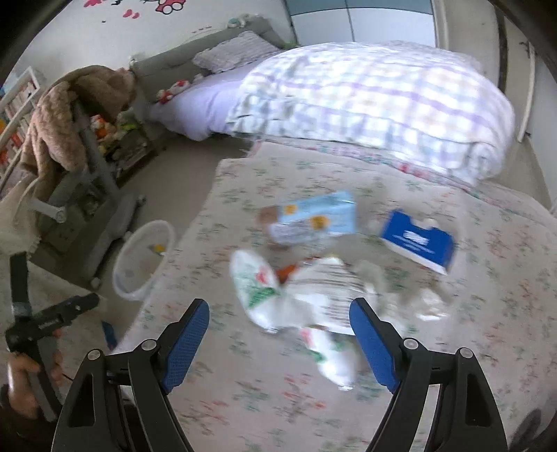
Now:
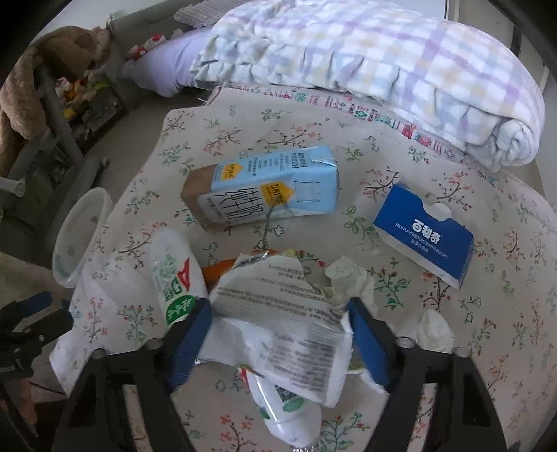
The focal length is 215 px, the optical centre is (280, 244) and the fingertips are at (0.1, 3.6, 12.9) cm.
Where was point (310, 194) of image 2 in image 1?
[340, 221]
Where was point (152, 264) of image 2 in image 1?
[232, 272]
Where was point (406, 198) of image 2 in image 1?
[401, 218]
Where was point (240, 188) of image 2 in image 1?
[297, 220]
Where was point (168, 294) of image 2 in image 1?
[249, 289]
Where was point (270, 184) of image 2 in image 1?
[316, 217]
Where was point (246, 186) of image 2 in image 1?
[301, 218]
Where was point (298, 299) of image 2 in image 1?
[343, 279]
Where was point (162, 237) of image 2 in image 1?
[240, 254]
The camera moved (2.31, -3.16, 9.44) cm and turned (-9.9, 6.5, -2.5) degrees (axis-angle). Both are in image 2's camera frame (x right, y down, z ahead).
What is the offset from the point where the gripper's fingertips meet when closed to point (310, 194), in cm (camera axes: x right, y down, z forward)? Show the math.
Match in image 1: (340, 221)
Lens distortion: small
With the camera's turn undone = (340, 221) rotated by (9.9, -6.5, 2.5) degrees = (318, 186)
Parallax in x = 318 - 310 = 8 px, too small to triangulate
Estimated depth ≈ 15.6 cm
Right of the camera ≈ 2.2 cm
Down from the camera ≈ -3.8 cm
From the fingertips = (right, down, depth) - fingertips = (2.2, -3.8, 15.6) - (0.1, 3.6, 12.9) = (2.1, -7.4, 2.7) cm
Would closing now pinch that exact spot? no
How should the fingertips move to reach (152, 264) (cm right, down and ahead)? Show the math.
Match in image 1: (232, 272)
Lens distortion: too large to triangulate
Estimated depth ≈ 16.4 cm
Right of the camera ≈ -11.2 cm
Down from the camera ≈ 1.7 cm
From the fingertips = (right, down, depth) - fingertips = (-11.2, 1.7, 16.4) - (0.1, 3.6, 12.9) = (-11.3, -1.9, 3.5) cm
Would closing now pinch that exact spot? no
